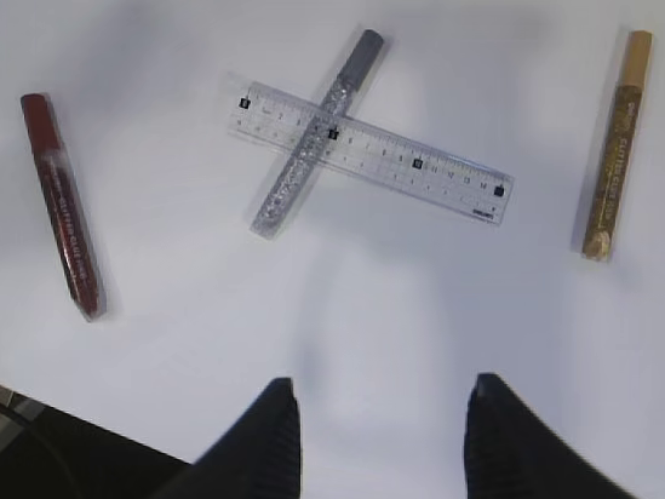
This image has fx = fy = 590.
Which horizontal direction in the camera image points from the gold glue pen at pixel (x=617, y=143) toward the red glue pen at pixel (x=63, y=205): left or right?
Left.
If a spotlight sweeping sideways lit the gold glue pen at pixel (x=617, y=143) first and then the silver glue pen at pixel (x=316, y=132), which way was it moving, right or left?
Left.
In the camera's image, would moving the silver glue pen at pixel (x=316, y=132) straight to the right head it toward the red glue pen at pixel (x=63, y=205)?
No.
